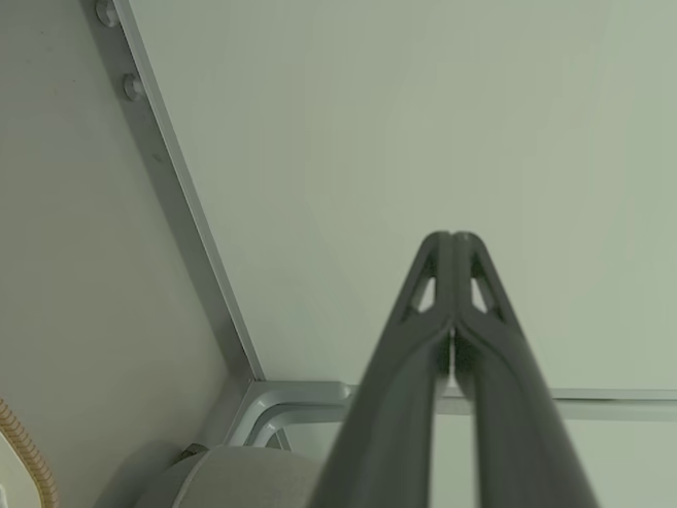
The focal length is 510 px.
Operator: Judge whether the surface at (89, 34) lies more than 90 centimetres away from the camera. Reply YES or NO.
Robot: NO.
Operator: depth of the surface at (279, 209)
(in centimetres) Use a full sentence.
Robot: From the viewpoint of this photo, the surface at (279, 209) is 75.5 centimetres away.
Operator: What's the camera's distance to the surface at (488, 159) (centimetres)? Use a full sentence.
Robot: From the lens, the surface at (488, 159) is about 62.2 centimetres away.
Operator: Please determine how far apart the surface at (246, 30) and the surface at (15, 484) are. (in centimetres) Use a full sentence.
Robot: The vector from the surface at (246, 30) to the surface at (15, 484) has a length of 49.6 centimetres.
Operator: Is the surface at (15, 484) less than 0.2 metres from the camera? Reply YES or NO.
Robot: NO.
